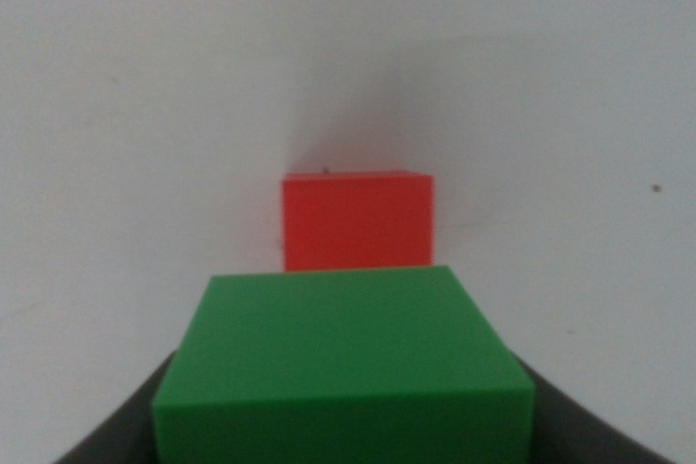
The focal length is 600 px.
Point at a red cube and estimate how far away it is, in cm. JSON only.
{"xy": [357, 214], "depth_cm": 18.2}
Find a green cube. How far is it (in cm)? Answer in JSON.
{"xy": [345, 375], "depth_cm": 9.1}
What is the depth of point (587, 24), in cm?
23.9
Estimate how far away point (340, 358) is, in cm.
9.6
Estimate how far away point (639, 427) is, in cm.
26.1
